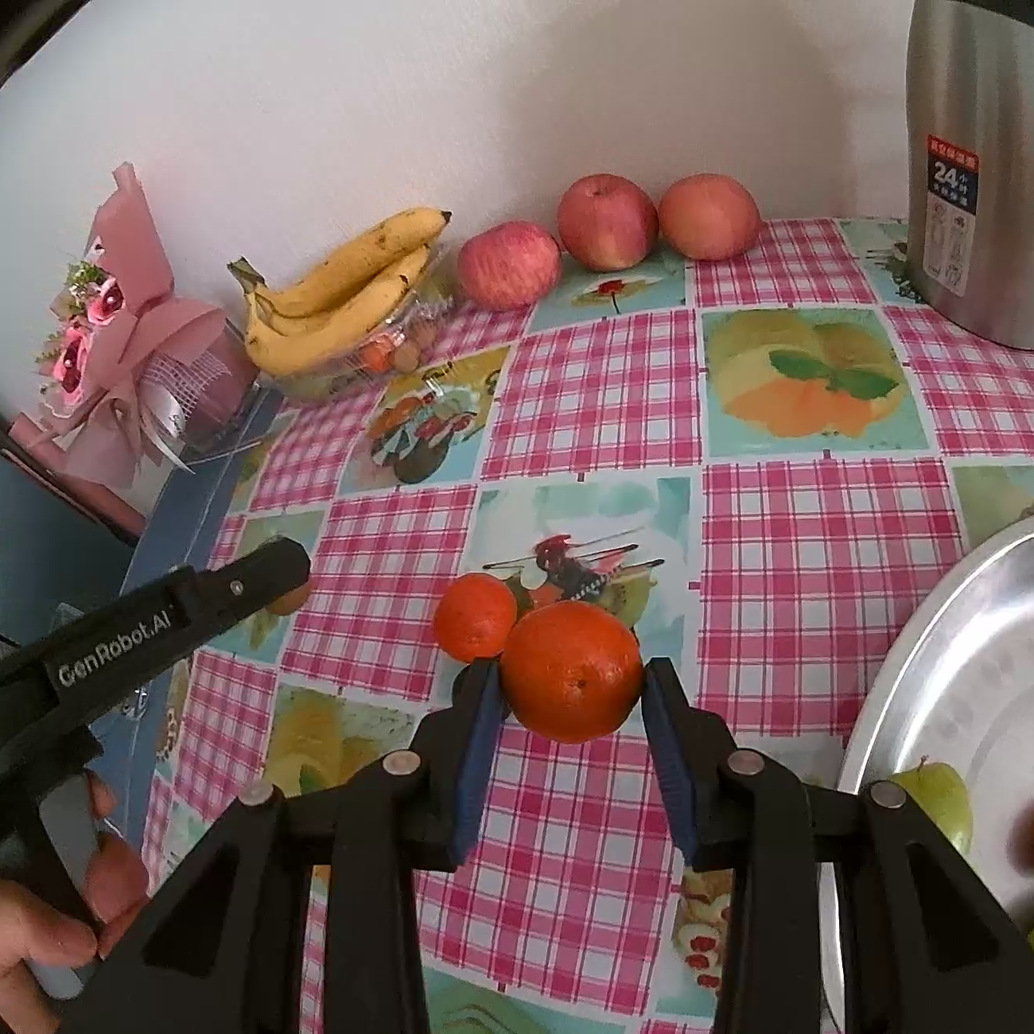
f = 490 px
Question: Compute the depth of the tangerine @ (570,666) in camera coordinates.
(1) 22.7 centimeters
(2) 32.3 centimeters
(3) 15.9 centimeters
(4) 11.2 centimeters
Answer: 4

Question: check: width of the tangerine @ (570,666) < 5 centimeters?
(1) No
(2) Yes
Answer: 2

